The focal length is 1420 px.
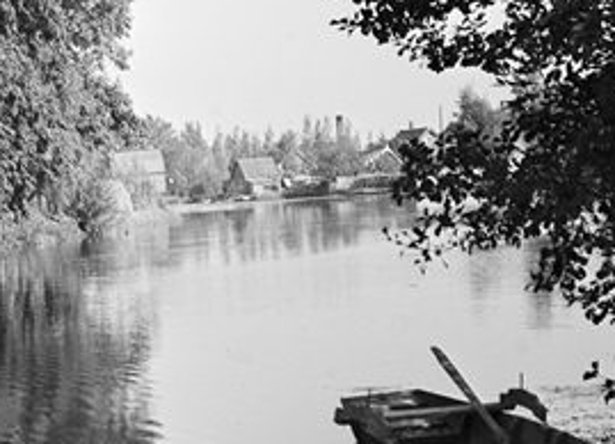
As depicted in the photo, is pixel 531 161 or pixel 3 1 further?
pixel 3 1

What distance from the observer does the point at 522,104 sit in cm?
1593

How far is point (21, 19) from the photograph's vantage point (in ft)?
196

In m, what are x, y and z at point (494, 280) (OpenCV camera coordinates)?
(5.38, 1.68, 41.38)

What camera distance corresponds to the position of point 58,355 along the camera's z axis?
95.2 ft

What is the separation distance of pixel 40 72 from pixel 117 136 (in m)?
9.86

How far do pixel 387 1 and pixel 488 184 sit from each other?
7.81 ft

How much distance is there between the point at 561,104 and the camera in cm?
1563

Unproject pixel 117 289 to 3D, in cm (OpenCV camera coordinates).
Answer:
(-604, 215, 4492)

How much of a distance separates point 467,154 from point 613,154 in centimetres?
166

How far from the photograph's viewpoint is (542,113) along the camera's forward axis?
15.7 meters

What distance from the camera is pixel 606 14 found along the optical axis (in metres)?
14.7

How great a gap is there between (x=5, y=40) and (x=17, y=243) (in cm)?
1777

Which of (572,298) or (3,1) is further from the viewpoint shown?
(3,1)

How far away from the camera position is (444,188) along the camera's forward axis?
1596cm

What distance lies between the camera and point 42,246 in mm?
73713

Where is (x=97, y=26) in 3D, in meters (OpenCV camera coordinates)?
(-10.38, -9.65, 69.66)

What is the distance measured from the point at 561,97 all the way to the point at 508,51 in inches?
32.6

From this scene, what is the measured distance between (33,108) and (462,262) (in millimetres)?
20208

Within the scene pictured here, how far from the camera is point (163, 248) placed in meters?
69.5
